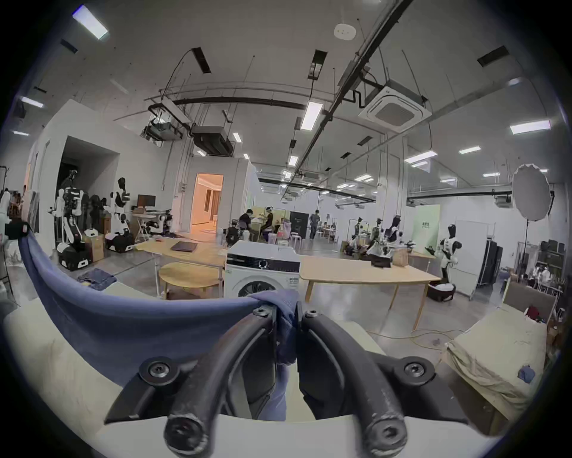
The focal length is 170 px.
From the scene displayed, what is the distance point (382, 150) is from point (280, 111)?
4437mm

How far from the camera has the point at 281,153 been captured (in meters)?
9.17

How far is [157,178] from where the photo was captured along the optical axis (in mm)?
4642

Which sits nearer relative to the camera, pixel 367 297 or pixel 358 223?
pixel 367 297

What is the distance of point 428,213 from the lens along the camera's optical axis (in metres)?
3.63

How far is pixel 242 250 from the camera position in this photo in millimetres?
1375

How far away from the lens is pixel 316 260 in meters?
1.86

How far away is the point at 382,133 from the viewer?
5621mm

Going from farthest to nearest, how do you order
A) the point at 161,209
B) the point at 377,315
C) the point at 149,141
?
the point at 161,209, the point at 149,141, the point at 377,315

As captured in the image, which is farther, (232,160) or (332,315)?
(232,160)

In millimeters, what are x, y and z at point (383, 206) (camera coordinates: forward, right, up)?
(5790, 3745, 882)

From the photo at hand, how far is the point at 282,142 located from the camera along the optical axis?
8.38m

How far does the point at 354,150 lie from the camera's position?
7.96m

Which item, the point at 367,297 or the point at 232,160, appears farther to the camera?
the point at 232,160

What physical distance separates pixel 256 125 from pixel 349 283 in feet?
25.80

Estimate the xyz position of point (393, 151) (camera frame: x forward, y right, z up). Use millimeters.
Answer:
(5474, 4317, 3115)

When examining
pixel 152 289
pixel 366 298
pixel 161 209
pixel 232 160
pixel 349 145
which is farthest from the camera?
pixel 349 145

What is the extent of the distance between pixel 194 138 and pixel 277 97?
117.19 inches

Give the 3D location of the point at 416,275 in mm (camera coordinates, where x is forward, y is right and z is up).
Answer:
(1569, 1549, -546)

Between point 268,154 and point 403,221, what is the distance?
788.3 cm

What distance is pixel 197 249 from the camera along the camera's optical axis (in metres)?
1.56

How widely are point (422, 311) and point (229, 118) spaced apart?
9165 millimetres

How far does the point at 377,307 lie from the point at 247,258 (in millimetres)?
2282
